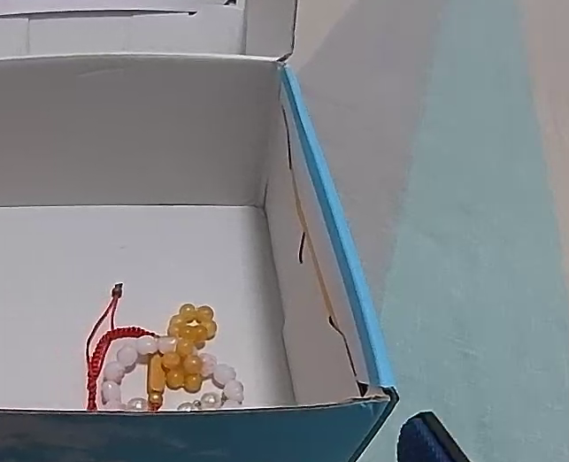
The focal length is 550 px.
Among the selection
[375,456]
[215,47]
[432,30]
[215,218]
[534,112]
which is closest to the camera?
[375,456]

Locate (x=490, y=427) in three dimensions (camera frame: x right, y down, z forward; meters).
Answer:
(0.129, 0.114, 0.299)

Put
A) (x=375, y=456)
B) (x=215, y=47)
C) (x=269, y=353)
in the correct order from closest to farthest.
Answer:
1. (x=375, y=456)
2. (x=269, y=353)
3. (x=215, y=47)

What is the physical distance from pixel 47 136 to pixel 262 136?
5.76 inches

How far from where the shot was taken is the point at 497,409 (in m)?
0.309

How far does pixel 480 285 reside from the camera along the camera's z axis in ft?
1.270

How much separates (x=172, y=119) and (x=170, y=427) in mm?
231

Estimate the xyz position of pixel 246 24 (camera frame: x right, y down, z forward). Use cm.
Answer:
(-3.4, -21.7, 54.4)

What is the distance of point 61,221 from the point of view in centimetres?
36.9

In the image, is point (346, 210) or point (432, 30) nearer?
point (346, 210)

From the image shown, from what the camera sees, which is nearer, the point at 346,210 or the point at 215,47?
the point at 346,210

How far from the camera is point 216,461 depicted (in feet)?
0.632

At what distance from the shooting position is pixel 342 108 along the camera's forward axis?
0.557 metres

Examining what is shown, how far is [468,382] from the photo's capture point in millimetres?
322

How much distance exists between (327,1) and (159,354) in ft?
2.305

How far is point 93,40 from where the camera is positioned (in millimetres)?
517

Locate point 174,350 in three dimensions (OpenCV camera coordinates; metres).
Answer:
(-0.060, 0.067, 0.295)

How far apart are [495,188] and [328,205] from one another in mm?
309

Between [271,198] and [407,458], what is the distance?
27.8cm

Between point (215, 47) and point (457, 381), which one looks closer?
point (457, 381)

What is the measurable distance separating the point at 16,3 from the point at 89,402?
438mm

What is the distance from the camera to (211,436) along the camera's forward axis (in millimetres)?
176

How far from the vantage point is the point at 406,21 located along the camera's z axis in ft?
2.624
